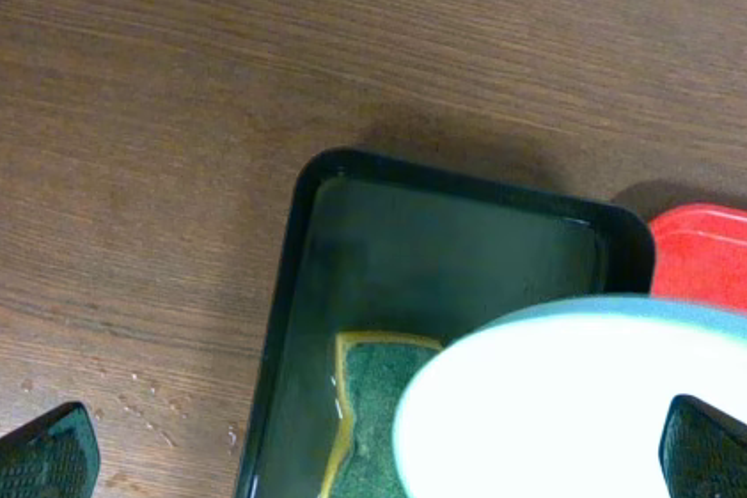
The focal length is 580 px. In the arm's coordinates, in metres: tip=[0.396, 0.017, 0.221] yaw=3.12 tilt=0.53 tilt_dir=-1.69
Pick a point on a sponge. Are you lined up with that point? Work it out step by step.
Sponge: at (378, 358)
Going straight down, the gripper lands at: (355, 318)
Error right in the picture ~ 0.011 m
Error up in the picture ~ -0.019 m
Picture right, in the arm's axes = (cos(yaw), sin(yaw)) = (cos(3.12), sin(3.12)) = (-1.000, 0.022)
Picture up, in the arm's axes = (-sin(yaw), cos(yaw)) = (-0.022, -1.000)
Move = error right * picture right + error up * picture up = 0.011 * (-1.000, 0.022) + (-0.019) * (-0.022, -1.000) = (-0.011, 0.019) m
Target = tip + move = (0.396, 0.017) + (-0.011, 0.019) = (0.385, 0.036) m
Distance to move = sqrt((-0.011)**2 + 0.019**2) = 0.022 m
Lined up (within 0.02 m)? 0.022 >= 0.02, so no
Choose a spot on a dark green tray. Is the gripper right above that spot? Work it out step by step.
Dark green tray: at (426, 250)
Going straight down, the gripper lands at: (355, 318)
Error right in the picture ~ 0.039 m
Error up in the picture ~ 0.039 m
Picture right, in the arm's axes = (cos(yaw), sin(yaw)) = (cos(3.12), sin(3.12)) = (-1.000, 0.022)
Picture up, in the arm's axes = (-sin(yaw), cos(yaw)) = (-0.022, -1.000)
Move = error right * picture right + error up * picture up = 0.039 * (-1.000, 0.022) + 0.039 * (-0.022, -1.000) = (-0.040, -0.038) m
Target = tip + move = (0.396, 0.017) + (-0.040, -0.038) = (0.356, -0.021) m
Distance to move = sqrt((-0.040)**2 + (-0.038)**2) = 0.055 m
Lined up (within 0.02 m)? 0.055 >= 0.02, so no
